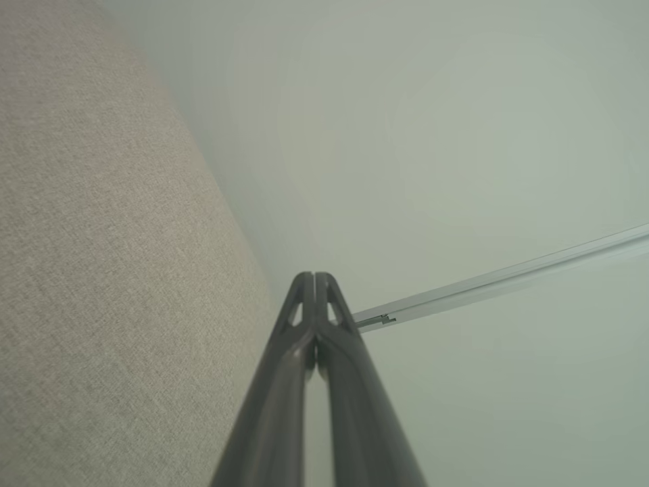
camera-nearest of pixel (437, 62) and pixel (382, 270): pixel (437, 62)
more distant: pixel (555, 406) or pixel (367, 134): pixel (555, 406)
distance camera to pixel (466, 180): 72.5 centimeters
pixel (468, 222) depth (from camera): 75.6 centimeters
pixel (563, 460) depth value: 97.9 centimeters
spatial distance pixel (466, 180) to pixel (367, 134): 23.6 centimeters
